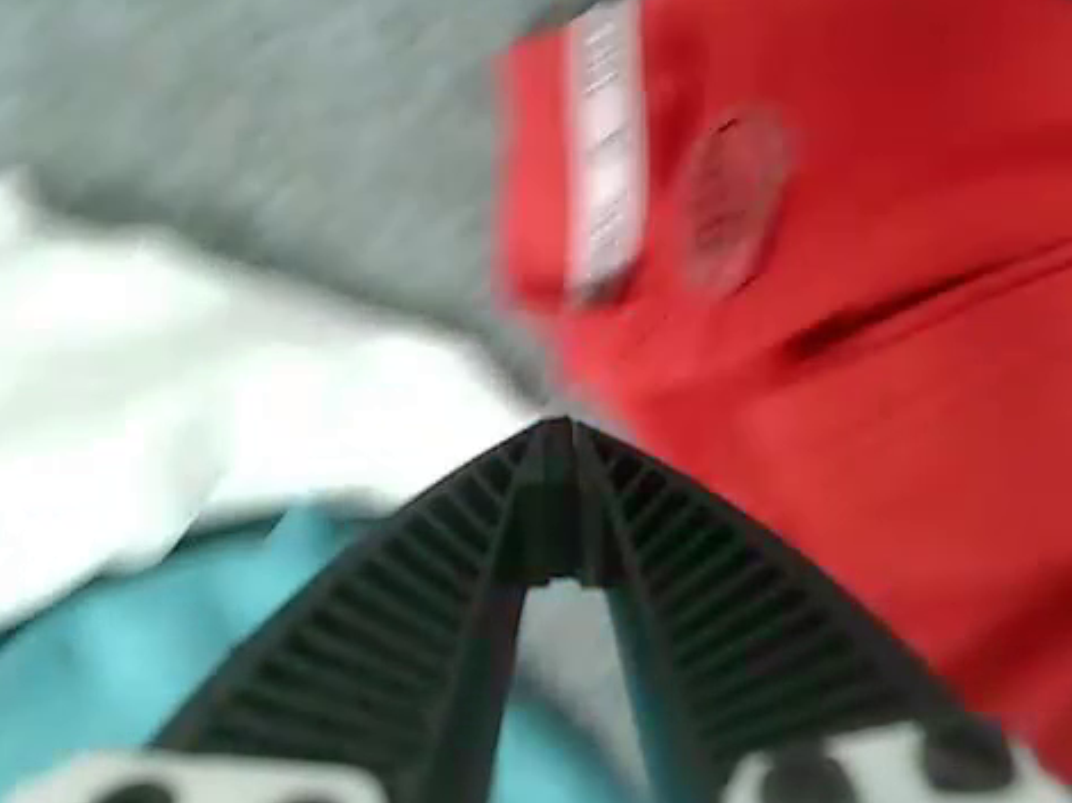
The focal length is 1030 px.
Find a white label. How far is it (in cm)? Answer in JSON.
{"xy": [603, 149], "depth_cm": 19.4}
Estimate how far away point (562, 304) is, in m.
0.205
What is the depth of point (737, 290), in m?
0.201
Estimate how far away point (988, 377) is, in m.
0.201
